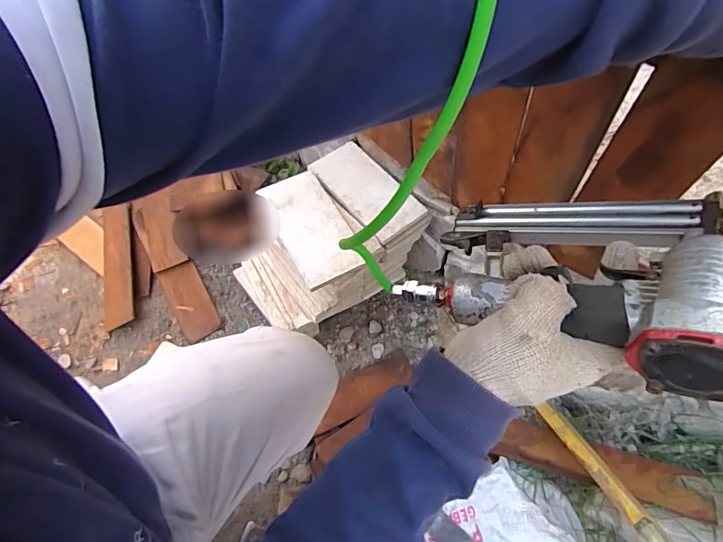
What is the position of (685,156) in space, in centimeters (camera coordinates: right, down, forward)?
(27.1, -9.6, 37.7)

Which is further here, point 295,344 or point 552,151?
point 295,344

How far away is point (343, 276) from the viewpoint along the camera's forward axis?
668 millimetres

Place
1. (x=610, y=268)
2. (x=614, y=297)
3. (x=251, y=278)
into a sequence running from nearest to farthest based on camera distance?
(x=614, y=297)
(x=610, y=268)
(x=251, y=278)

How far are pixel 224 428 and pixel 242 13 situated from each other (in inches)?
16.48

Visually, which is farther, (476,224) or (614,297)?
(476,224)

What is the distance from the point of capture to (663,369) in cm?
27.5

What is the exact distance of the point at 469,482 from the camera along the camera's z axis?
0.31 meters

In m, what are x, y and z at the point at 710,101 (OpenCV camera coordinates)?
(0.254, -0.123, 0.328)

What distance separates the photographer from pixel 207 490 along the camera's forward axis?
0.46 meters

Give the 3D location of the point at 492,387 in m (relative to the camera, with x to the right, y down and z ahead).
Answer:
(0.090, 0.080, 0.308)

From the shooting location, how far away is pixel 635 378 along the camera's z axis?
27.79 inches

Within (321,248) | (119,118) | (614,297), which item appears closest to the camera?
(119,118)

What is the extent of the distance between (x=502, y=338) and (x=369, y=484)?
5.59 inches

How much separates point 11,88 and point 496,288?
0.31m

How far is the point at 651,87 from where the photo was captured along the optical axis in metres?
0.35

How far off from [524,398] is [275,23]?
10.65 inches

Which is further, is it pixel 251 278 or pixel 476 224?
pixel 251 278

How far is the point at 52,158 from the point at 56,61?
0.04 m

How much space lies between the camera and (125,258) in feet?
3.19

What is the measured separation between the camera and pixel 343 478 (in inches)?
13.39

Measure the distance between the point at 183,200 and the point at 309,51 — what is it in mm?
908

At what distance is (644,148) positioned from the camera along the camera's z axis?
394 mm
